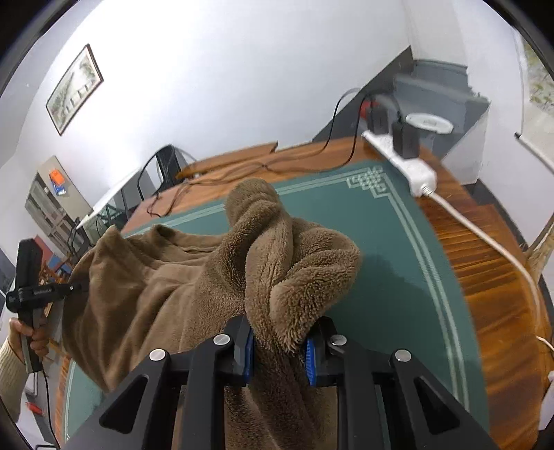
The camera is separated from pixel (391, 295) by 8.2 in.
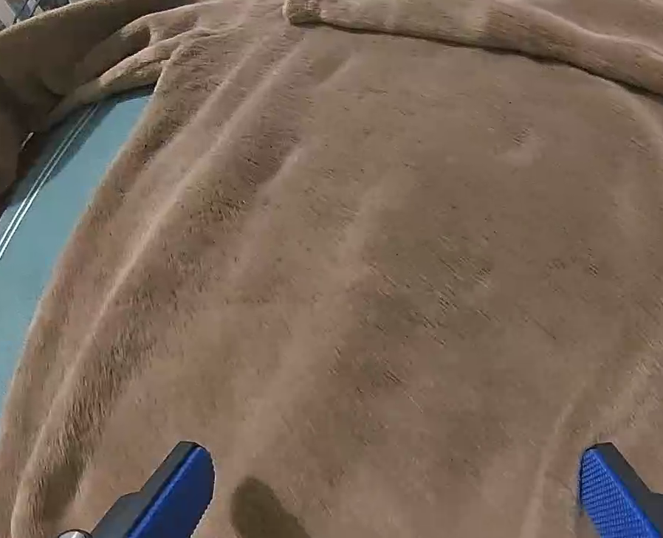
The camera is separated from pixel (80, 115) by 12.6 in.
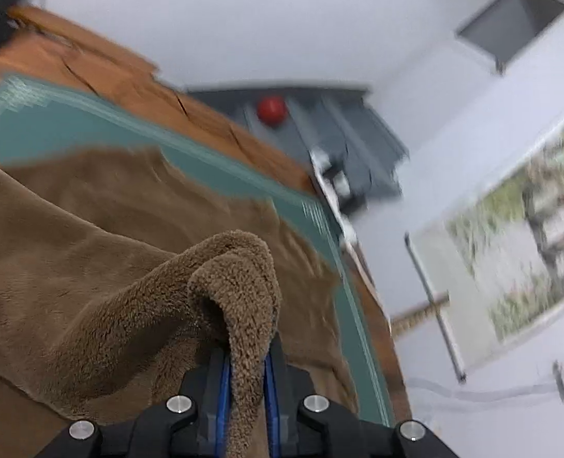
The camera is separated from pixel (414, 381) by 50.1 in.
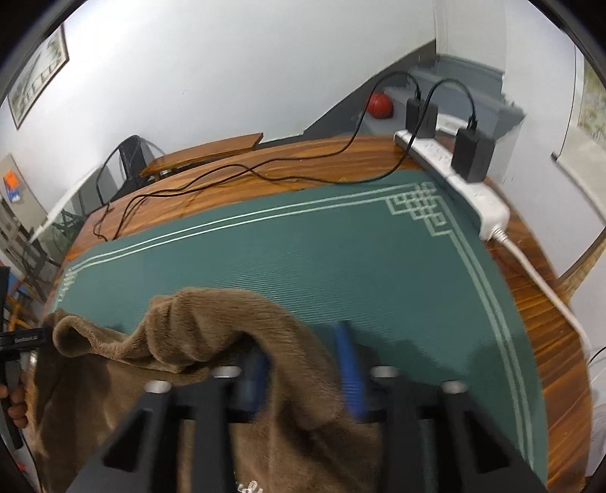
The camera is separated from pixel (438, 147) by 11.6 in.
